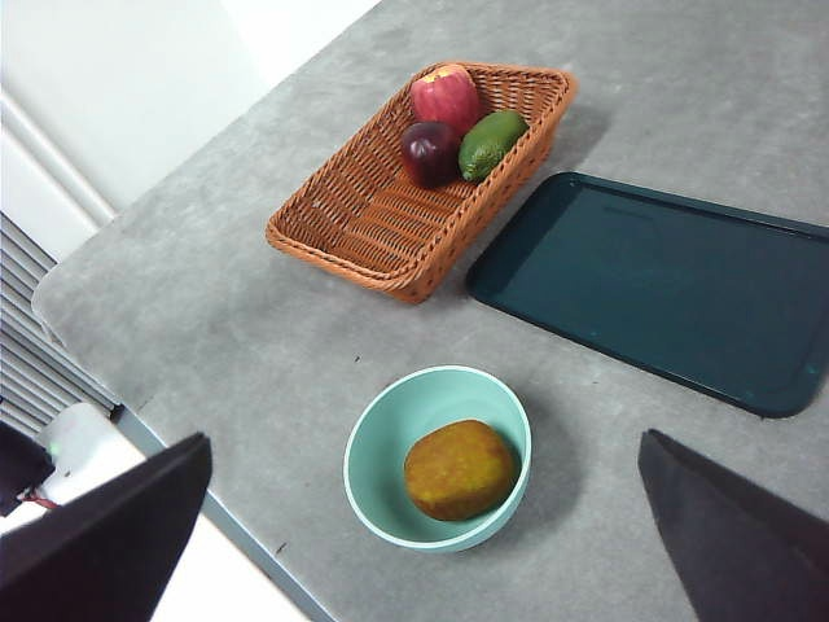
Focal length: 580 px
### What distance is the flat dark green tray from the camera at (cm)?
44.5

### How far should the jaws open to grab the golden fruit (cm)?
7.0

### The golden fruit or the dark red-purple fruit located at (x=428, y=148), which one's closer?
golden fruit

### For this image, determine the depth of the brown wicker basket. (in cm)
58.7

